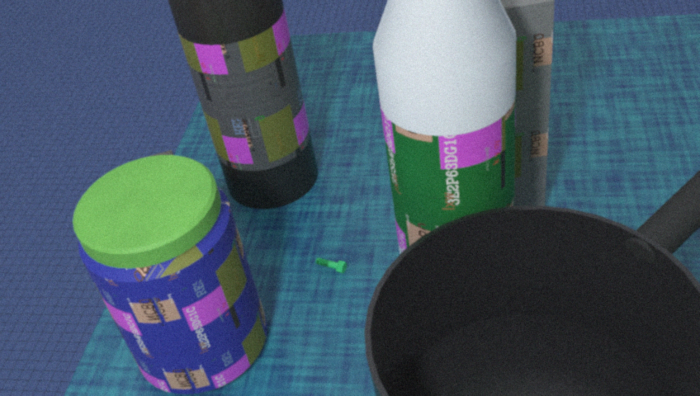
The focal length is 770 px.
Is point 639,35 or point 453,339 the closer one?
point 453,339

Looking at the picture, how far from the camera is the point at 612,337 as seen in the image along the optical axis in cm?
47.4

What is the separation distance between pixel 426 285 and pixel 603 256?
0.102 meters

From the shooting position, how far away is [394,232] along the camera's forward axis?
575 millimetres

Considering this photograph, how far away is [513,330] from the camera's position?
490mm

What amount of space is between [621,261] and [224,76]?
28.3 cm

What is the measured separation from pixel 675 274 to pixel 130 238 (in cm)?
28.5

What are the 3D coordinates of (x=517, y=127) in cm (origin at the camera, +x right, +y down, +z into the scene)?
(11.2, -4.7, 51.8)

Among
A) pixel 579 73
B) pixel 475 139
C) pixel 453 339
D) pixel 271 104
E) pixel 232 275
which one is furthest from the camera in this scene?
pixel 579 73

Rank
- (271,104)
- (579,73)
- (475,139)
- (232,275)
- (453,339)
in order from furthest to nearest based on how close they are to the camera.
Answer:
(579,73), (271,104), (453,339), (232,275), (475,139)

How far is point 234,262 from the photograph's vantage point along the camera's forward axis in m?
0.451

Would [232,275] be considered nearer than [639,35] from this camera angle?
Yes

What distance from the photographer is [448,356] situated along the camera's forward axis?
482 mm

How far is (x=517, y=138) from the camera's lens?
524 mm

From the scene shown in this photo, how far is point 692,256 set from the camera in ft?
1.706

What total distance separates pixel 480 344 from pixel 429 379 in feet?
0.132

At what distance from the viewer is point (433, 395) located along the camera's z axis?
1.518 ft

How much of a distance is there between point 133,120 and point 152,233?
1.547 metres

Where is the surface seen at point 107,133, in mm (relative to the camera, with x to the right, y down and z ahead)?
(-581, -155, 1857)

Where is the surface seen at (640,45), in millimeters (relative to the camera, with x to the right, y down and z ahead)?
(267, -140, 712)

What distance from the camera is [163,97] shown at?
6.370ft

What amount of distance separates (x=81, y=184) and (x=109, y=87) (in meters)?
0.392

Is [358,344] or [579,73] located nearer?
[358,344]
